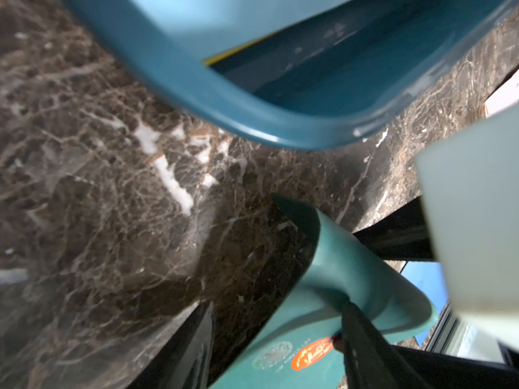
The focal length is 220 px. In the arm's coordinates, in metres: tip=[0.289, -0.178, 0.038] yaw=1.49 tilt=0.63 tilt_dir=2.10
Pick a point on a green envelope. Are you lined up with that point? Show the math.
Green envelope: at (289, 358)
Where the gripper would land, going straight down: (249, 285)
Gap right in the picture ~ 0.011 m
Gap up in the picture ~ -0.028 m
Picture right, in the arm's axes = (cos(yaw), sin(yaw)) = (cos(1.49), sin(1.49)) = (0.081, 0.997)
Picture up, in the arm's axes = (-sin(yaw), cos(yaw)) = (-0.997, 0.081)
Move = gap right * picture right + gap up * picture up = 0.011 * (0.081, 0.997) + (-0.028) * (-0.997, 0.081) = (0.029, 0.009) m
Target = tip + move = (0.289, -0.178) + (0.029, 0.009) = (0.318, -0.169) m
Length of the move = sqrt(0.029**2 + 0.009**2) = 0.030 m
Lined up (within 0.02 m)? 0.030 >= 0.02, so no
